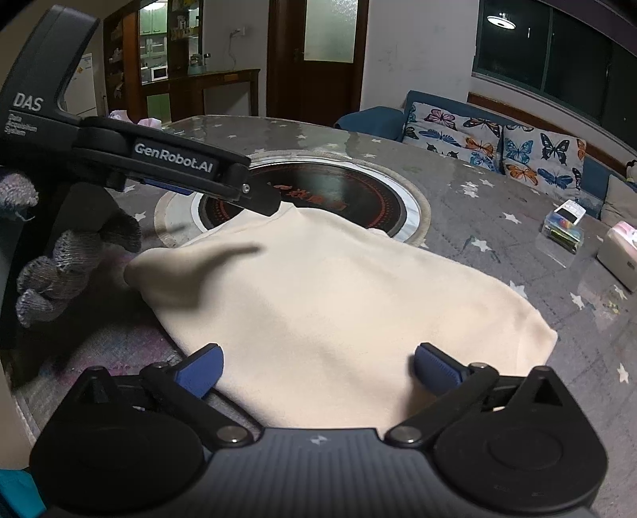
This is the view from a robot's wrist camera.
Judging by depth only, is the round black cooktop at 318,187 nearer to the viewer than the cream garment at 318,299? nope
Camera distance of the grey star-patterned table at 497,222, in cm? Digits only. 31.6
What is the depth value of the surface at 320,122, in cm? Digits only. 235.5
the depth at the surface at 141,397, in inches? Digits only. 2.7
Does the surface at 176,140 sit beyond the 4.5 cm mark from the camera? yep
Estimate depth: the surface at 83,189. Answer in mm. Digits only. 116
